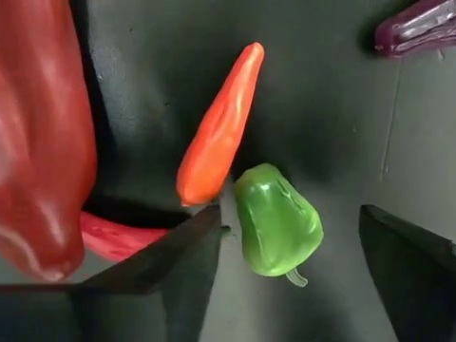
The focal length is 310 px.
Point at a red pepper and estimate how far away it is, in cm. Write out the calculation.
Pixel: (204, 169)
Edge pixels: (188, 205), (259, 44)
Span in pixels = sqrt((259 - 188)^2 + (205 - 44)^2) = 176 px
Physical span: about 5.4 cm
Distance = focal length * physical span / span in pixels = 310 * 5.4 / 176 = 9.5 cm
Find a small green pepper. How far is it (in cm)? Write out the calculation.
Pixel: (282, 237)
Edge pixels: (273, 166), (287, 275)
Span in pixels = sqrt((287 - 273)^2 + (275 - 166)^2) = 110 px
Physical span: about 3.6 cm
Distance = focal length * physical span / span in pixels = 310 * 3.6 / 110 = 10.1 cm
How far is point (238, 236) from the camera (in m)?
0.121
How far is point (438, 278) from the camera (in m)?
0.067
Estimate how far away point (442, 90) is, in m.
0.117
